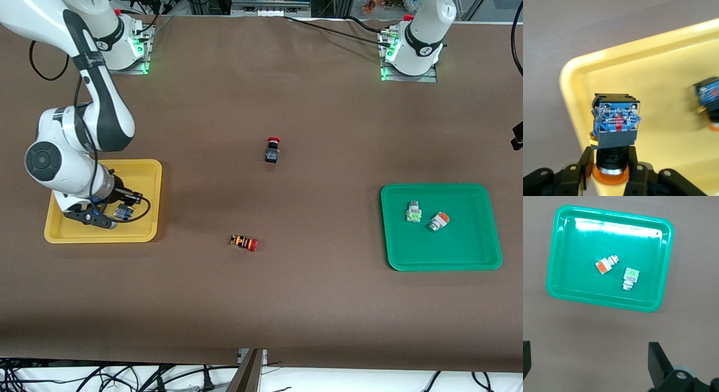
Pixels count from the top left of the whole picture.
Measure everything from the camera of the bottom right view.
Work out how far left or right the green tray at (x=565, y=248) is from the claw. Roughly 98 mm left for the green tray at (x=565, y=248).
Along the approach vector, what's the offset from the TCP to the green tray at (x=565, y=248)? Approx. 429 mm.
